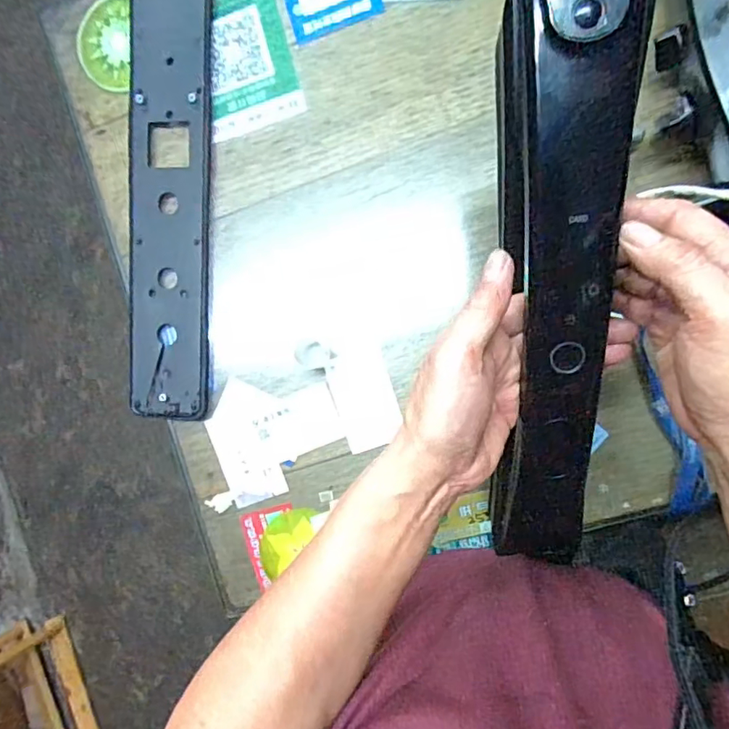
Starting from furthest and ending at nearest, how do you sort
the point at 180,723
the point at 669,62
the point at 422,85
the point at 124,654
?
the point at 124,654, the point at 422,85, the point at 669,62, the point at 180,723

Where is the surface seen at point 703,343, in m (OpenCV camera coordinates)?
(0.154, -0.008, 0.248)

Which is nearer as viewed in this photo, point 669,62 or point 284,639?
point 284,639

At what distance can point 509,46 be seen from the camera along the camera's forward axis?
291 mm

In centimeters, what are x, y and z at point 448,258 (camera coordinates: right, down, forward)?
(7.4, -9.0, 48.4)

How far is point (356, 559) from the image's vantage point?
0.940 ft

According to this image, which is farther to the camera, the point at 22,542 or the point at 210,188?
the point at 22,542

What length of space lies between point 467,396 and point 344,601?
13.0cm

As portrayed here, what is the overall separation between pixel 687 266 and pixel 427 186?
11.20 inches

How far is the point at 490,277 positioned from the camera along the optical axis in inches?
11.47

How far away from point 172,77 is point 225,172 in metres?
0.10

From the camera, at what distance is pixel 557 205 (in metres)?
0.29

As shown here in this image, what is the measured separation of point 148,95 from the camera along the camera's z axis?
1.747 ft

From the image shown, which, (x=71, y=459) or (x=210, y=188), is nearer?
(x=210, y=188)

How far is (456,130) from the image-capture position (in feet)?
1.63

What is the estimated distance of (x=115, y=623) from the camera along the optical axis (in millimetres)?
1421

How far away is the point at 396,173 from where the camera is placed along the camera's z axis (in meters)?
0.51

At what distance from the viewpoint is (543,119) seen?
284 millimetres

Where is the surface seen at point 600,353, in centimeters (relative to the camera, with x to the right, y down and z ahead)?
(13.7, -0.5, 31.6)

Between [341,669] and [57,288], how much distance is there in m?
1.63

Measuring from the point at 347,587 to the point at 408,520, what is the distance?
0.163 feet

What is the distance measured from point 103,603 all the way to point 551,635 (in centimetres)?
151.7

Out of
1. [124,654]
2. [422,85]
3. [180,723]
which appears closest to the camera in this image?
[180,723]
